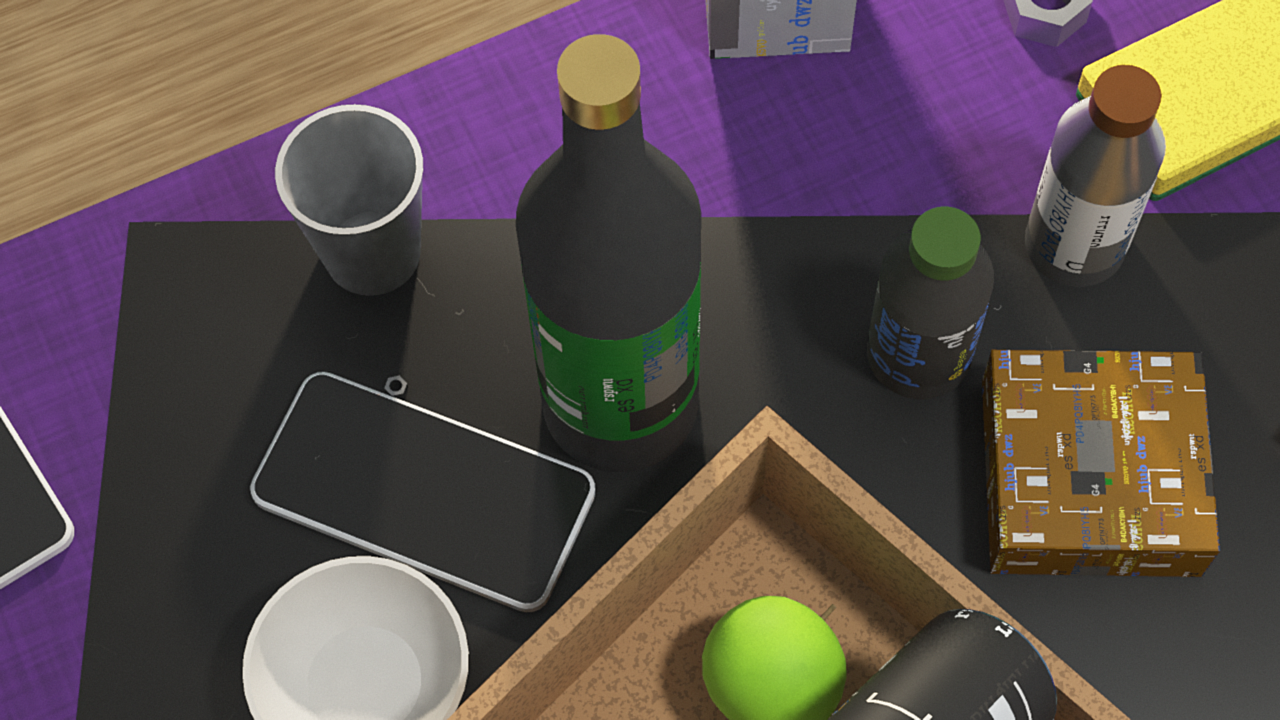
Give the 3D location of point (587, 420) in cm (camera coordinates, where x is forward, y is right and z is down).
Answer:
(100.8, -2.4, 2.7)

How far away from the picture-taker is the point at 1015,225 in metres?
1.11

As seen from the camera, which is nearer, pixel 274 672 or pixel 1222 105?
pixel 274 672

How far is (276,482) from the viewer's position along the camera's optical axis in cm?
105.2

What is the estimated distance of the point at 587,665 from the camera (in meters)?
1.01

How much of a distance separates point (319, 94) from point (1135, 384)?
3.737 feet

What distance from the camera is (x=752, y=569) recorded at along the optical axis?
1.03 metres

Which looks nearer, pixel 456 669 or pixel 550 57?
pixel 456 669

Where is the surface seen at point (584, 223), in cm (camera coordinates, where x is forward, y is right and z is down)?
(86.5, -2.2, -5.3)

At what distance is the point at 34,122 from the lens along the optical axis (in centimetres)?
200.7

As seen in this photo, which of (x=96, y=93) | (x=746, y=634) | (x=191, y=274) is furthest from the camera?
(x=96, y=93)

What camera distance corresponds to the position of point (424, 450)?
1.06m

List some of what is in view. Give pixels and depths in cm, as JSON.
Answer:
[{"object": "bottle", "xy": [930, 305], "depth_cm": 99.0}, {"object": "nut", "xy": [396, 381], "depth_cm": 107.8}]

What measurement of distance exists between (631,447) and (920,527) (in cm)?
14.2

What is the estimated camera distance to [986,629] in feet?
2.98

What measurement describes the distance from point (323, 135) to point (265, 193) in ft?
0.28

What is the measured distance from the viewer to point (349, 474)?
3.454ft

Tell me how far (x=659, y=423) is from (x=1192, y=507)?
24.5 centimetres
